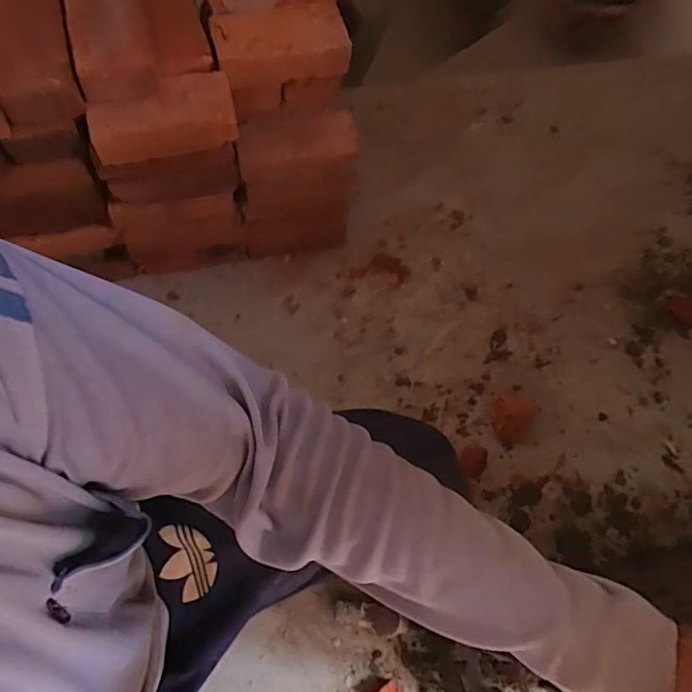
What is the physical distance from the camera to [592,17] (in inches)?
52.61

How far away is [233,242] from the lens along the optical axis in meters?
0.807

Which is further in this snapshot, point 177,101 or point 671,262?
point 671,262

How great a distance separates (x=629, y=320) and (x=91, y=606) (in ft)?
2.931

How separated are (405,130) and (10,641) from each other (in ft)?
3.244

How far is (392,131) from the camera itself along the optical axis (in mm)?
1012

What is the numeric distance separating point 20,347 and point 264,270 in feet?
2.201

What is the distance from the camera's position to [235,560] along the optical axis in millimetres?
461

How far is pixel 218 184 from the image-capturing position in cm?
69.2

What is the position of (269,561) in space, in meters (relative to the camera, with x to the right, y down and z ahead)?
(-0.050, 0.140, 0.357)

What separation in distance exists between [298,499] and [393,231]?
682 mm

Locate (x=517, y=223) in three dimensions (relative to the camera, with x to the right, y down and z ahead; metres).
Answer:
(0.312, -0.224, 0.999)

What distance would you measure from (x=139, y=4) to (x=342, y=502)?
55.5 cm

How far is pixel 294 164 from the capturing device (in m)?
0.692

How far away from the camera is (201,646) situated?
0.451 m

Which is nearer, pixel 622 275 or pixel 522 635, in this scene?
pixel 522 635

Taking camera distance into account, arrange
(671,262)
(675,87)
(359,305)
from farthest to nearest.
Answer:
(675,87) > (671,262) > (359,305)

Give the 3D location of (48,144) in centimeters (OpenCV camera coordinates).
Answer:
(-31.5, -21.3, 58.3)

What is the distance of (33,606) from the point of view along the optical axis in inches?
9.12

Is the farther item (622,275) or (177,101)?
(622,275)

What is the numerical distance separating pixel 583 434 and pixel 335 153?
1.805 ft

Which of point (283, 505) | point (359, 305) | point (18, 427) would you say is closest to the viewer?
point (18, 427)

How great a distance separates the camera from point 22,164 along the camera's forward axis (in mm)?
599
